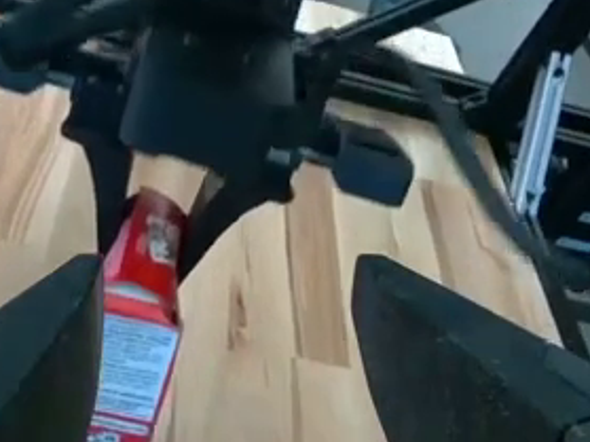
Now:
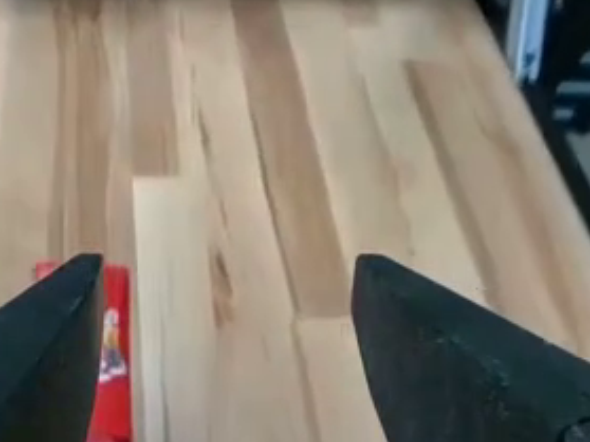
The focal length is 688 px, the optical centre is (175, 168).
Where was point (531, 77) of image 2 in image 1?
[531, 212]
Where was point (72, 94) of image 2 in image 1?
hidden
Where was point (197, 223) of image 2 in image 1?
[225, 264]
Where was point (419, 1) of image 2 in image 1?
[441, 134]
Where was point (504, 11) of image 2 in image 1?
[513, 156]
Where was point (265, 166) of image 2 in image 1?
[289, 233]
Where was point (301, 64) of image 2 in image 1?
hidden
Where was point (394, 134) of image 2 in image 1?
[404, 232]
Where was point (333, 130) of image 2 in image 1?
[351, 218]
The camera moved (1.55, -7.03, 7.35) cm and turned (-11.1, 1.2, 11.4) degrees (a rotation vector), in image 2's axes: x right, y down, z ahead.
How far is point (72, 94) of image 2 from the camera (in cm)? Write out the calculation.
Match in image 1: hidden, so can't triangulate
Depth by eye: about 49.0 cm
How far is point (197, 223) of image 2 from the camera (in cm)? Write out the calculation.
Match in image 1: (225, 264)
Lens distortion: small
Without the rotation = (225, 264) rotated by (11.1, -1.2, -11.4) degrees = (215, 121)
Shift in y = 121 - 223 = -102 px
Pixels from centre = 121 - 168 = -47 px
Depth = (focal length * move down - pixels from centre * move ahead) / shift = (688 * (-7.03) - (-47) * 7.35) / (-102) = (-4836.64 - (-345.45)) / (-102) = -4491.19 / (-102) = 44.0 cm
